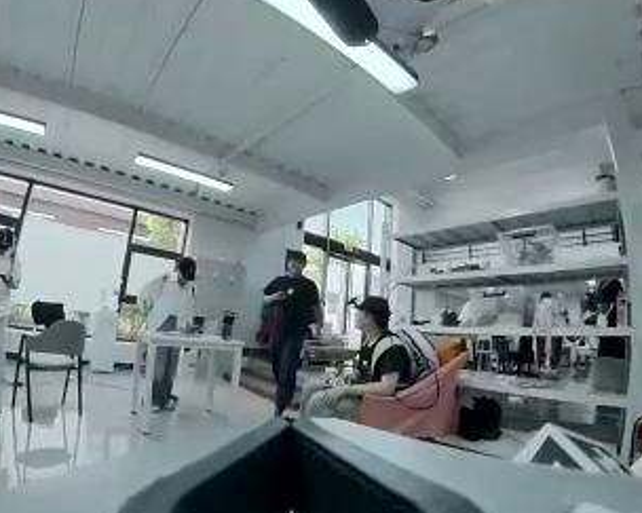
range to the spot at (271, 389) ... 12.7 feet.
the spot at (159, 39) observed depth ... 6.4 feet.
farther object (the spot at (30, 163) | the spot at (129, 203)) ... The spot at (129, 203).
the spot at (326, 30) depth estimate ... 5.1 feet.
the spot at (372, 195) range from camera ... 13.6 feet.
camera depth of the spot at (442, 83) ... 7.8 feet.
